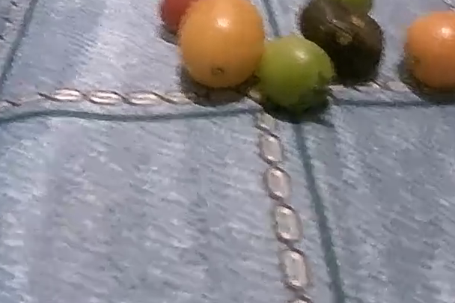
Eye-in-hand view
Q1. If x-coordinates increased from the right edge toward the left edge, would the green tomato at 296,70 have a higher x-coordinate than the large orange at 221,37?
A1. no

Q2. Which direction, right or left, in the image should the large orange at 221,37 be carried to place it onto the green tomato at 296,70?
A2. right

